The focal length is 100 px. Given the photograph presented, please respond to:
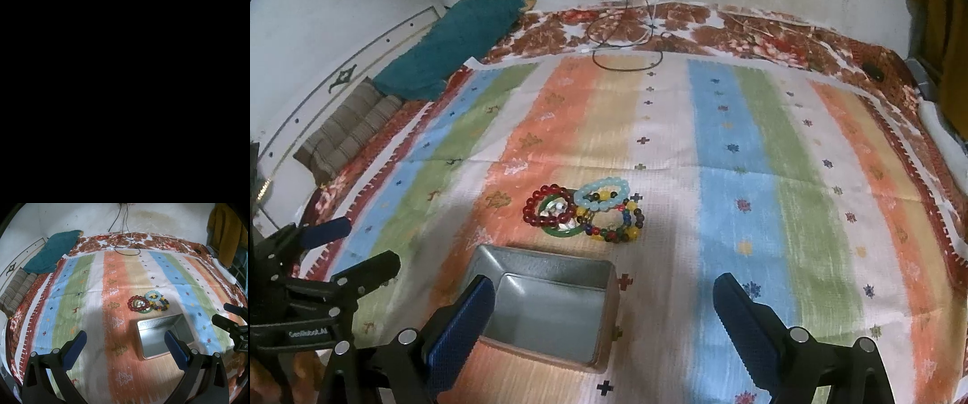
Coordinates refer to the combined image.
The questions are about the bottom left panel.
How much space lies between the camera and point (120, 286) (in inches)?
15.03

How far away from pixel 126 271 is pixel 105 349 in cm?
36.1

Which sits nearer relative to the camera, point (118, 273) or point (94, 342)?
point (94, 342)

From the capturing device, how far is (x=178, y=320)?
0.251m

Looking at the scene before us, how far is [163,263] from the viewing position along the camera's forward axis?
1.702ft

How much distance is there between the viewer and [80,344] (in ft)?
0.294

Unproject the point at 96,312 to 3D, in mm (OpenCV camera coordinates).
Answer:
(-97, 24, 303)

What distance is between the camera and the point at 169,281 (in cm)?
41.6

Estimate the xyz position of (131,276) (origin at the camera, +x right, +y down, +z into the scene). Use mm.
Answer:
(27, -131, 425)

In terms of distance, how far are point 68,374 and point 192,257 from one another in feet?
3.821

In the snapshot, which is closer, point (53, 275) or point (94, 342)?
point (94, 342)

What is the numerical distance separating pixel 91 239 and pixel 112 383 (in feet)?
3.347

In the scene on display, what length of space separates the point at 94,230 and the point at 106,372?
3.642ft

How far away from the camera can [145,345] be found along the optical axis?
0.241 m

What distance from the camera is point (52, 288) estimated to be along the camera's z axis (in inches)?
14.95

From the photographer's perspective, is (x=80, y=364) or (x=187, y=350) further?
(x=80, y=364)

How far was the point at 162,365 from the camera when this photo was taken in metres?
0.206
